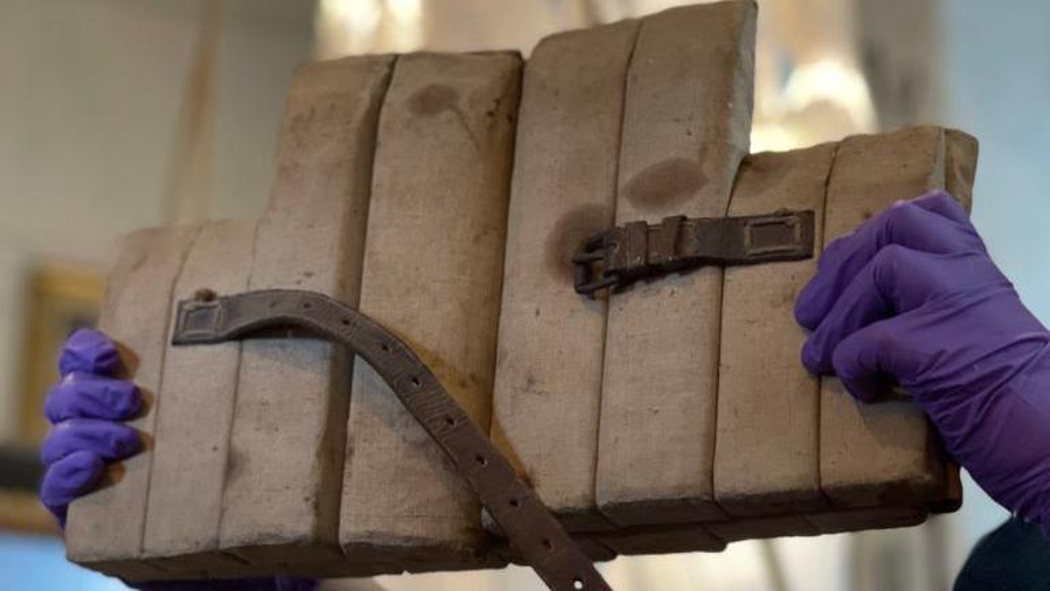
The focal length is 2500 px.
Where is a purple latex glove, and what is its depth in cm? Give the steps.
Location: (85, 420)
Opposite edges: (63, 524), (103, 334)
Span in the image = √((103 - 63)² + (524 - 334)²) = 194 px
Physical span ≈ 9.3 cm
Depth = focal length · physical span / span in the image = 2500 · 9.3 / 194 = 119.8 cm
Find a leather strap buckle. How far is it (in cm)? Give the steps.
Location: (691, 248)
Opposite edges: (573, 264), (814, 229)
Span in the image = √((814 - 573)² + (264 - 229)²) = 244 px
Physical span ≈ 10.3 cm
Depth = focal length · physical span / span in the image = 2500 · 10.3 / 244 = 105.5 cm
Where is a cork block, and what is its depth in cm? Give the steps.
Location: (429, 300)
Opposite edges: (405, 567), (458, 58)
Span in the image = √((458 - 405)² + (567 - 58)²) = 512 px
Physical span ≈ 23.0 cm
Depth = focal length · physical span / span in the image = 2500 · 23.0 / 512 = 112.3 cm
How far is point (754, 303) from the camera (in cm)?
104.9
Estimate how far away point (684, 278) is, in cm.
106.7
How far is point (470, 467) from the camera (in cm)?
107.1
